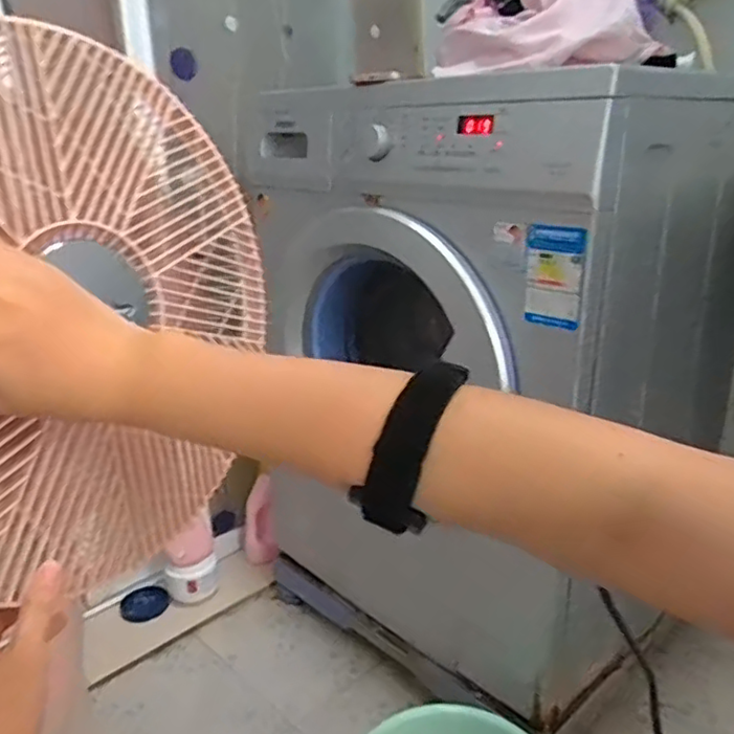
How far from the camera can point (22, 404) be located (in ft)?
1.00

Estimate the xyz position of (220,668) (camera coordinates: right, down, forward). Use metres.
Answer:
(-0.250, 0.512, 1.122)

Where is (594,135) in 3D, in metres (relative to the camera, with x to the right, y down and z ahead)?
(0.216, -0.221, 0.631)

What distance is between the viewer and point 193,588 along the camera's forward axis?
4.156 ft

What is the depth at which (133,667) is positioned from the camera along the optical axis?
1.09 meters

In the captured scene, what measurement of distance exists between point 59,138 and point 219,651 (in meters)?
1.01

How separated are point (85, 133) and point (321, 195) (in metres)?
0.53

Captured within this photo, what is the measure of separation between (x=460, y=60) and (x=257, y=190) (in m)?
0.38

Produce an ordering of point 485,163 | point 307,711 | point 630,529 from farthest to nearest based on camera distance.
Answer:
point 307,711 > point 485,163 > point 630,529

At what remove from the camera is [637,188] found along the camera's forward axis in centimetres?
81.3

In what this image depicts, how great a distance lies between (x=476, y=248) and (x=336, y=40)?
3.125 ft

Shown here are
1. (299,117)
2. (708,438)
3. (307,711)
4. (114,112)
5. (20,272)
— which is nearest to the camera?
(20,272)

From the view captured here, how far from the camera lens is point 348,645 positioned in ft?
3.70

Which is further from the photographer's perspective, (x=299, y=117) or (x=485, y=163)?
(x=299, y=117)

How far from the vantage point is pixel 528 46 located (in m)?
0.78

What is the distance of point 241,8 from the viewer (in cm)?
126.0

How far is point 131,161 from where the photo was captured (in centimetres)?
45.0

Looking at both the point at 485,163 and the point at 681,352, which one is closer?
the point at 485,163

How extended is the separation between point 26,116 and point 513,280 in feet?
1.70

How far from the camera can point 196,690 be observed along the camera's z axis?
1.06 m

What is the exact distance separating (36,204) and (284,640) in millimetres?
992

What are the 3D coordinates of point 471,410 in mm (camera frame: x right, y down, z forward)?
(43, 18, 272)

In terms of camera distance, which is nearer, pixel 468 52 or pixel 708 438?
pixel 468 52
